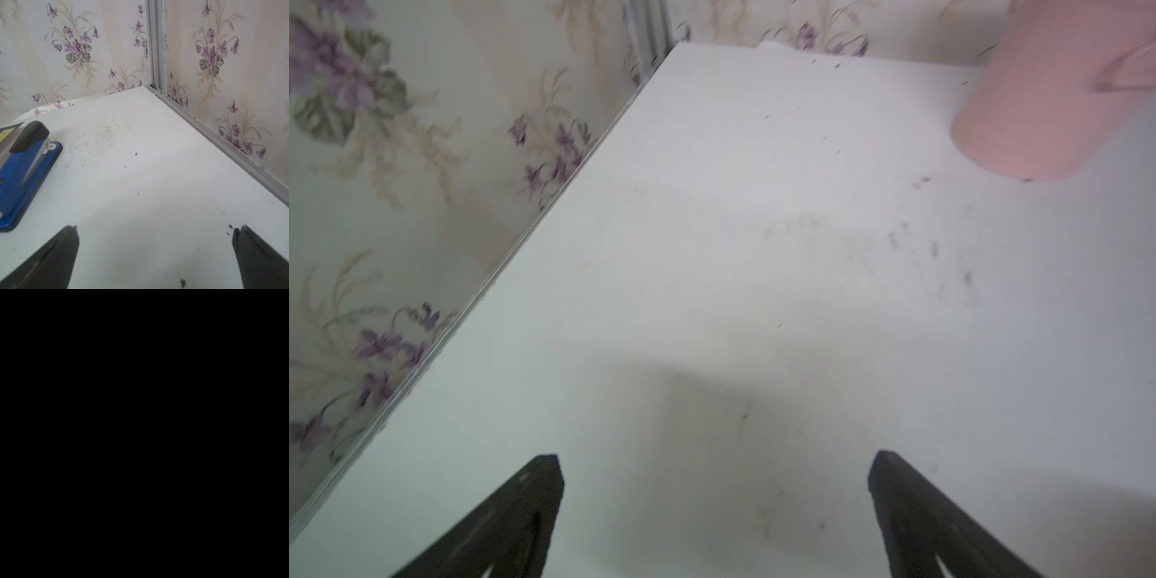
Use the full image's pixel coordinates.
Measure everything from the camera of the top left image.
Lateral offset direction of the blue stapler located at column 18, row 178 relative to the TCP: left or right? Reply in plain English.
Relative to the gripper, the blue stapler located at column 18, row 178 is on the left.
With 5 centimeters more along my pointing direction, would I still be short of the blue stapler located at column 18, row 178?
Yes
